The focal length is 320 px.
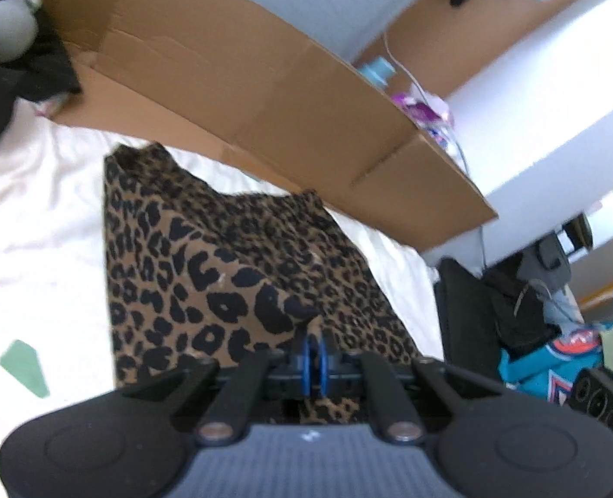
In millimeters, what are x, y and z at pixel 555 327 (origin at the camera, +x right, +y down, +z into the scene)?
(601, 182, 591)

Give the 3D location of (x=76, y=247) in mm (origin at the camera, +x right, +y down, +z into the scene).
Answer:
(-199, -3, 229)

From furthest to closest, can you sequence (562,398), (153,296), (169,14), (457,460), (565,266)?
1. (565,266)
2. (562,398)
3. (169,14)
4. (153,296)
5. (457,460)

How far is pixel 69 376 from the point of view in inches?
7.09

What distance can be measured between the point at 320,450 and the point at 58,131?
1.208 ft

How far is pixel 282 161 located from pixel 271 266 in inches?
8.17

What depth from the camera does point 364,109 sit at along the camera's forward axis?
0.408 m

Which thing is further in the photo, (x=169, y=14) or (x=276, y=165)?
(x=276, y=165)

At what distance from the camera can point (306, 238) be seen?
0.413 meters

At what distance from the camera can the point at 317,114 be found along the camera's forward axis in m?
0.422

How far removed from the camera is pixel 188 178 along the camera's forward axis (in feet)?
1.057

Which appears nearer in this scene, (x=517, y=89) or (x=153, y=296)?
(x=153, y=296)

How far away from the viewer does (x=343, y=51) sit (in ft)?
1.498

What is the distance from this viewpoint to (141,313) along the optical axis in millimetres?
211

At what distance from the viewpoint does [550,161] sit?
0.454m

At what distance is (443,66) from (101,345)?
2.603ft

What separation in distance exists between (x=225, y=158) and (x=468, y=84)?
1.977 ft

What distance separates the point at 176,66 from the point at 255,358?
1.430ft

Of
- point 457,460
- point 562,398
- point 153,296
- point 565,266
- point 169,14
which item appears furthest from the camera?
point 565,266

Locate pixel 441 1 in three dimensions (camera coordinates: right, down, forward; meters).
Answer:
(0.279, -0.521, 0.483)

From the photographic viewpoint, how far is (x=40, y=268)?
20.0 centimetres

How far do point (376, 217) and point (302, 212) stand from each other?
17.6cm

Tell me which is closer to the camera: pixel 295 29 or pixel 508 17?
pixel 295 29
